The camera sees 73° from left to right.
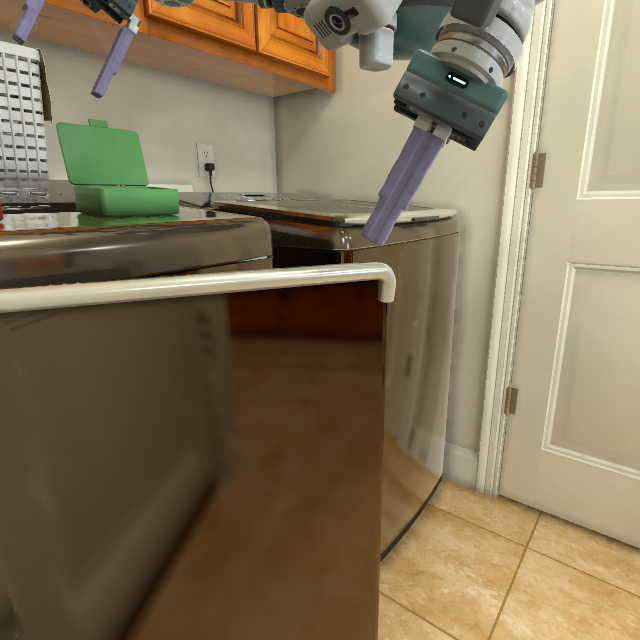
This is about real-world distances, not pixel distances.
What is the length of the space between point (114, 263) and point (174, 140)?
112.3 cm

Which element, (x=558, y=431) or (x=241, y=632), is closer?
(x=241, y=632)

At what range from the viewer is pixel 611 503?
1.340m

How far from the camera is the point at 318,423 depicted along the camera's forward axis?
487mm

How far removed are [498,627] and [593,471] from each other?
0.570m

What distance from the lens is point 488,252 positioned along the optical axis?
55.26 inches

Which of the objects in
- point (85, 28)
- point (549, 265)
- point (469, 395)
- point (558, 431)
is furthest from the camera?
point (469, 395)

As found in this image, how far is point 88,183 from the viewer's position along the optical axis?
2.215ft

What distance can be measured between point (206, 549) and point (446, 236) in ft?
3.544

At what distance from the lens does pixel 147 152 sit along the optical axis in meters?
1.415

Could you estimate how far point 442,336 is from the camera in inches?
54.77

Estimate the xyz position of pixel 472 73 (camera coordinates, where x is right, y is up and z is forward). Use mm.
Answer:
(117, 189, 329)

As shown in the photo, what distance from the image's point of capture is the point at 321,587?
550 millimetres

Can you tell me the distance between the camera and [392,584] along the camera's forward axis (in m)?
1.220

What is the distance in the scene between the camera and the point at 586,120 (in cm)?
116.8

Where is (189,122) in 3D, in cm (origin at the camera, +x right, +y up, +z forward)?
(-46.1, 69.7, 151.8)

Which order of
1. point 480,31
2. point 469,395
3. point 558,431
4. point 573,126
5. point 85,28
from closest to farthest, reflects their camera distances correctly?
1. point 480,31
2. point 85,28
3. point 573,126
4. point 558,431
5. point 469,395

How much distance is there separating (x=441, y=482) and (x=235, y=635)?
1.296 m

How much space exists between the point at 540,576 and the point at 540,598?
79mm

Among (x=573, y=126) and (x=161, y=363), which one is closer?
(x=161, y=363)

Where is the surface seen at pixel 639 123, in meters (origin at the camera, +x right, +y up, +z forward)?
(0.821, 0.505, 1.104)

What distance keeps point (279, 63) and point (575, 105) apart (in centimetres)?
88.5

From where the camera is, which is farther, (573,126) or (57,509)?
(573,126)
